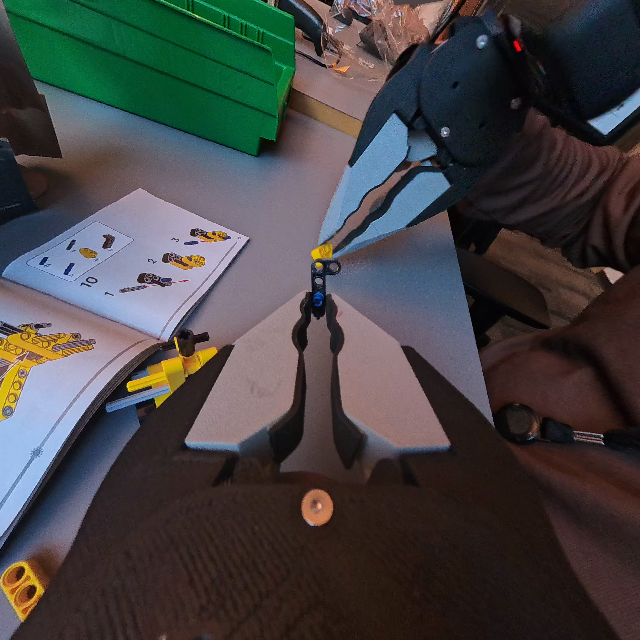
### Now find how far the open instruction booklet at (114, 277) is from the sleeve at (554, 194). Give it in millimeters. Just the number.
409

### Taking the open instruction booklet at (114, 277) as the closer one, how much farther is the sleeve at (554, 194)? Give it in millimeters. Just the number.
106

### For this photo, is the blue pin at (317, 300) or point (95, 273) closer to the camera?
blue pin at (317, 300)

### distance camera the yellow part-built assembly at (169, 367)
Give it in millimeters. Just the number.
123

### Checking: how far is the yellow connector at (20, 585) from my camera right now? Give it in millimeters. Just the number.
96

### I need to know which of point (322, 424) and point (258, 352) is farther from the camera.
point (322, 424)

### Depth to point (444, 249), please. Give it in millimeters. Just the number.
346

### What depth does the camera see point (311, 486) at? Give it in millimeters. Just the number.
53

